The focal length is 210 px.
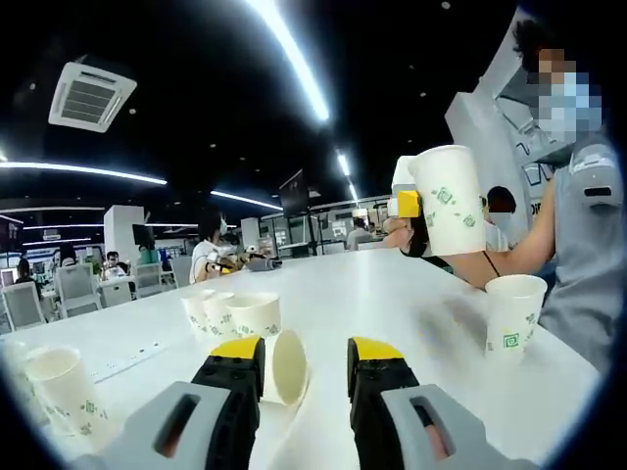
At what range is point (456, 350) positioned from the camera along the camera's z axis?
16.9 cm

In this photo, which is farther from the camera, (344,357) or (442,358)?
(344,357)

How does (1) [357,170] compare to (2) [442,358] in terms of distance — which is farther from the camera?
(1) [357,170]

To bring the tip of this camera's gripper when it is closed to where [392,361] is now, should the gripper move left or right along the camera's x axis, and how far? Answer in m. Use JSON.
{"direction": "right", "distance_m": 0.038}

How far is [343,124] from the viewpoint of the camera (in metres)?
3.006

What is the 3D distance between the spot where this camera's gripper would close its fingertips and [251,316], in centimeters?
13.0

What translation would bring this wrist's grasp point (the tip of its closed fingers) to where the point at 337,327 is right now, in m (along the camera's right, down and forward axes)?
(0.044, 0.082, 0.190)

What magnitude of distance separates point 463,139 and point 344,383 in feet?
10.834

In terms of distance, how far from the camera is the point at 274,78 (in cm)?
182.0

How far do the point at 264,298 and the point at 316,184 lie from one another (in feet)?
18.303

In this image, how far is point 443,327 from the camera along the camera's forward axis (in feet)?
0.751

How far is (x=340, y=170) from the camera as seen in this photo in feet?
16.285

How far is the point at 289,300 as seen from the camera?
0.522 m

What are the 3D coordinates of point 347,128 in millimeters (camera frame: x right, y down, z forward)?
(612, -2001, 3129)

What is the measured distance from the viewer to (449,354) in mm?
165

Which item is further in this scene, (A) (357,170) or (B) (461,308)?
(A) (357,170)

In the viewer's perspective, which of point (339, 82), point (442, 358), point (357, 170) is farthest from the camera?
point (357, 170)

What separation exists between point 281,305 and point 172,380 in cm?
33.4

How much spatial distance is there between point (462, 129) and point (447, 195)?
3.184 m

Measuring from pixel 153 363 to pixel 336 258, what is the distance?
1282 mm

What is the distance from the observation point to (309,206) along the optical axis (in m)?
1.814

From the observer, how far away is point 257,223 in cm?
583.1

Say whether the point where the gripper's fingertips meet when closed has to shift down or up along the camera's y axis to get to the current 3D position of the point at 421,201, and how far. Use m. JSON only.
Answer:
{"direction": "up", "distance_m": 0.090}

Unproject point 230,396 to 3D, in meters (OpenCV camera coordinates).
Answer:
(-0.029, 0.053, 0.055)

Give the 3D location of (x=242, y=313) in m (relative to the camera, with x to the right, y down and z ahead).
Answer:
(-0.083, 0.082, 0.229)

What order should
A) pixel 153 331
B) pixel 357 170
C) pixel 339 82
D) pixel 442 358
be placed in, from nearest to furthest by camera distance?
1. pixel 442 358
2. pixel 153 331
3. pixel 339 82
4. pixel 357 170

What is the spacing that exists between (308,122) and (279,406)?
11.295ft
